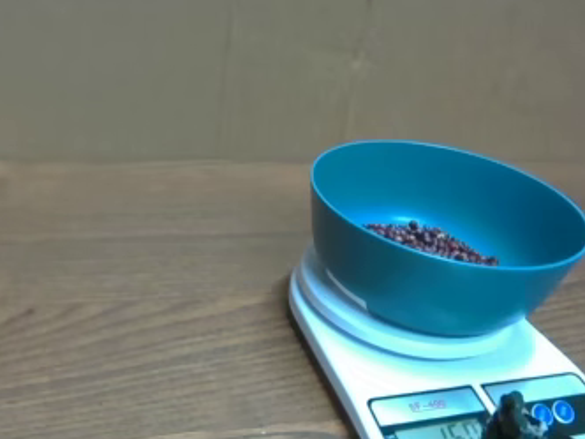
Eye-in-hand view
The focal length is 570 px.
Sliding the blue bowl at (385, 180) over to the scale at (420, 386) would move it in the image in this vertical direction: down.
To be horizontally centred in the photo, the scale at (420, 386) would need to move left.
